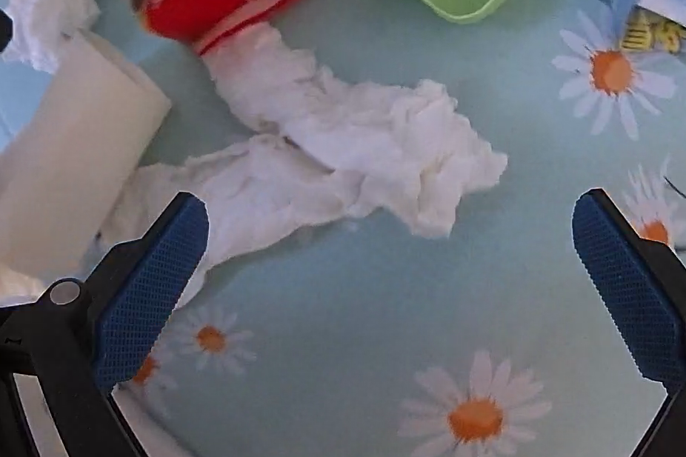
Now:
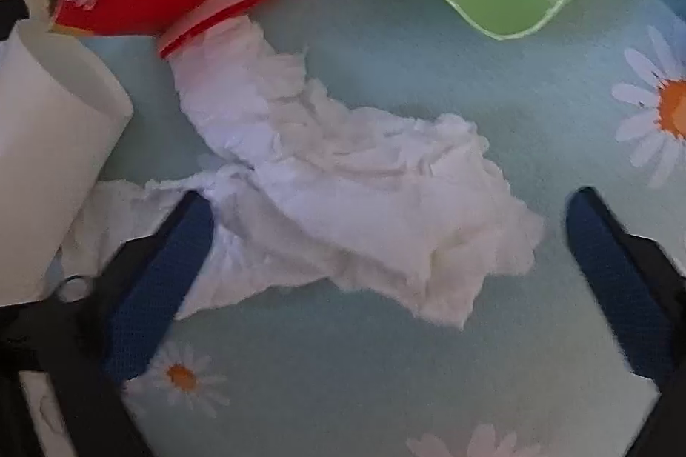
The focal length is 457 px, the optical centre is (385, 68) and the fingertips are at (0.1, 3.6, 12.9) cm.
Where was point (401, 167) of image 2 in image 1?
[392, 117]
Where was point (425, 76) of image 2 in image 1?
[407, 59]
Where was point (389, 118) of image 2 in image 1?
[381, 88]
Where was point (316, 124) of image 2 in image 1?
[326, 96]
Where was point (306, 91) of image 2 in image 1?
[317, 75]
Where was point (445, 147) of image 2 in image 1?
[425, 102]
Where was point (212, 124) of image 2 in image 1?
[244, 99]
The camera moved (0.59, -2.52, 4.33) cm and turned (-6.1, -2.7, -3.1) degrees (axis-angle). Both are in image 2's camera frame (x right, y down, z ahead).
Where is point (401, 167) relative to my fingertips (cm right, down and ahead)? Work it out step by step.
Same point in image 1: (392, 117)
Lens distortion: small
Without the rotation = (392, 117) rotated by (6.1, 2.7, 3.1) degrees = (412, 69)
Parallax in y = 69 − 167 = -98 px
Pixels from centre = 69 − 68 = 1 px
Depth = (focal length × move down − pixels from centre × move ahead) ÷ parallax = (457 × (-2.52) − 1 × 4.33) ÷ (-98) = (-1151.64 − 4.33) ÷ (-98) = -1155.97 ÷ (-98) = 11.8 cm
Right of the camera = (x − centre x) × depth ÷ focal length = (401 − 385) × 11.8 ÷ 457 = 0.4 cm
Down from the camera = (y − centre y) × depth ÷ focal length = (167 − 68) × 11.8 ÷ 457 = 2.6 cm
From the fingertips = (right, down, depth) − fingertips = (0.4, 2.6, 11.8) − (0.1, 3.6, 12.9) = (0.3, -1.0, -1.1) cm
Would the fingertips close on that exact spot? maybe
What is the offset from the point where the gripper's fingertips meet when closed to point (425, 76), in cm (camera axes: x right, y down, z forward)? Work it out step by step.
Same point in image 1: (407, 59)
Lens distortion: small
Without the rotation = (407, 59) rotated by (6.1, 2.7, 3.1) degrees = (431, 12)
Parallax in y = 12 − 76 = -64 px
Pixels from centre = 12 − 68 = -56 px
Depth = (focal length × move down − pixels from centre × move ahead) ÷ parallax = (457 × (-2.52) − (-56) × 4.33) ÷ (-64) = (-1151.64 − (-242.48)) ÷ (-64) = -909.16 ÷ (-64) = 14.2 cm
Right of the camera = (x − centre x) × depth ÷ focal length = (425 − 385) × 14.2 ÷ 457 = 1.2 cm
Down from the camera = (y − centre y) × depth ÷ focal length = (76 − 68) × 14.2 ÷ 457 = 0.2 cm
From the fingertips = (right, down, depth) − fingertips = (1.2, 0.2, 14.2) − (0.1, 3.6, 12.9) = (1.1, -3.4, 1.3) cm
Would the fingertips close on that exact spot? no
